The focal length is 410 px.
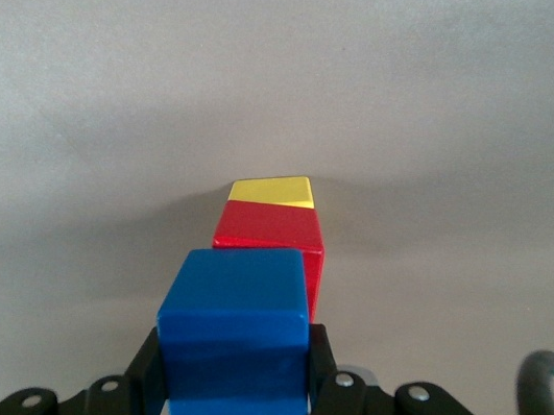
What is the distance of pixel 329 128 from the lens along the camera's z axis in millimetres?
253

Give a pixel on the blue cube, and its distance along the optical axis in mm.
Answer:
(233,346), 132 mm

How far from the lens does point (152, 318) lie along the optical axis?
0.31 metres

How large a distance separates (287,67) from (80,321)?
24.5cm

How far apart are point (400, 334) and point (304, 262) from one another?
17.1 cm

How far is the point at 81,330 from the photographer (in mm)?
313

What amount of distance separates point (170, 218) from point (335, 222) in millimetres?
113

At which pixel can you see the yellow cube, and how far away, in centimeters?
(273,192), 24.3 centimeters

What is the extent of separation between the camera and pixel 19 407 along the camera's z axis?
10.1 cm

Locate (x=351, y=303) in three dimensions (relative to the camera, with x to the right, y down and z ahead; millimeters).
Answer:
(54, 71, 300)

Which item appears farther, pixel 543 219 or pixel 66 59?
pixel 543 219

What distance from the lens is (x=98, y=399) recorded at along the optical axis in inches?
4.20

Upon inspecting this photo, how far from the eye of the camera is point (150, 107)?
0.819 ft

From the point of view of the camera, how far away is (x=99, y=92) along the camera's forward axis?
246 mm

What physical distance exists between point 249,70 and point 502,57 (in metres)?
0.15

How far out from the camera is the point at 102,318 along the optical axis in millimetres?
309

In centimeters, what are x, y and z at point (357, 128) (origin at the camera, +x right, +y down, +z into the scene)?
(5.0, -4.9, 25.3)

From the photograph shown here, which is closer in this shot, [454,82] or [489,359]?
[454,82]

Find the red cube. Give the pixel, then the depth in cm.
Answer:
(269, 245), 17.8 cm

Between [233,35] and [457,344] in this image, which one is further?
[457,344]
